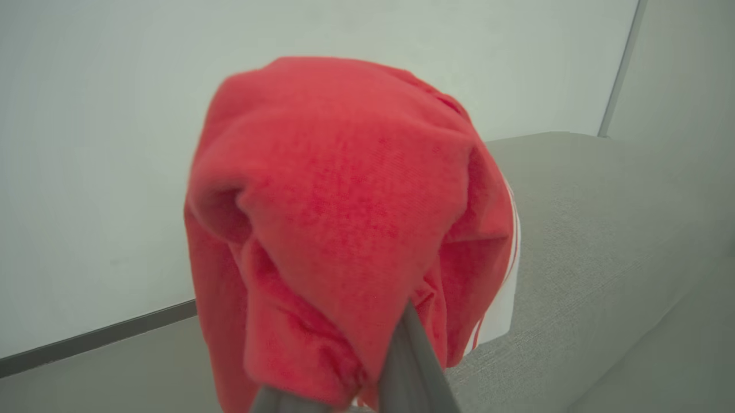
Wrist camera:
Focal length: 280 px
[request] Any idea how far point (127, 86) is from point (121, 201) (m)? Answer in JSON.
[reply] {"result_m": 0.213}
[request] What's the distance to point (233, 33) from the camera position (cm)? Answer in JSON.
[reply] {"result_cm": 48.5}
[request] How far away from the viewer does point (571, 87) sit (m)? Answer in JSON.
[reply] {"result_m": 0.975}
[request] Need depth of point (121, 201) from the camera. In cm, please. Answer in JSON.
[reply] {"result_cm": 52.3}
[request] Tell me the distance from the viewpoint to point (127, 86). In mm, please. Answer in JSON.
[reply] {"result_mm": 452}
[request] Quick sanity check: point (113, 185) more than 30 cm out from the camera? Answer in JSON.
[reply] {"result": true}
